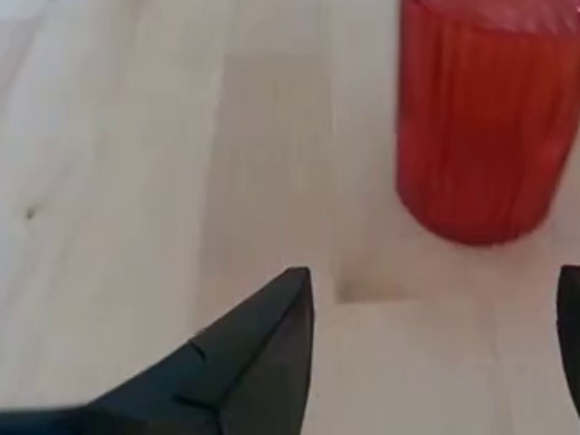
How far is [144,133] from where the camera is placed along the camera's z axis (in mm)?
246

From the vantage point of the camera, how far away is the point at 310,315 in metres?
0.09

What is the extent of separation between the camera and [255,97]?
0.25 metres

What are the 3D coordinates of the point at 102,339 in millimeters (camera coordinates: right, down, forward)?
(-57, 37, 192)

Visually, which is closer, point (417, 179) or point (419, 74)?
point (419, 74)

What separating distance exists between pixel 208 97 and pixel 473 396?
6.39 inches

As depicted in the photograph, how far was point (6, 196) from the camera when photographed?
235 mm

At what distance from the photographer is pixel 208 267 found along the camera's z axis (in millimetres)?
202

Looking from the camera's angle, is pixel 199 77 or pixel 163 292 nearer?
pixel 163 292

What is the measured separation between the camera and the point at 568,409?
15.5 centimetres

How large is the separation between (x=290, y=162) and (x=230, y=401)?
0.551 ft

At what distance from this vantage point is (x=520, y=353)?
16.6 cm

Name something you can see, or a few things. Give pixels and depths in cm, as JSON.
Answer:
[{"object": "vase", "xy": [509, 74], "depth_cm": 14.1}]

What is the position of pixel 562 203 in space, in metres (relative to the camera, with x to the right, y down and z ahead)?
(0.097, -0.005, 0.195)

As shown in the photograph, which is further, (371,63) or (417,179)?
(371,63)

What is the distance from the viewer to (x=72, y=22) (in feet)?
0.99

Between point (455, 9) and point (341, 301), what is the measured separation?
9.5 centimetres

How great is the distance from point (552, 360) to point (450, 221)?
0.05 meters
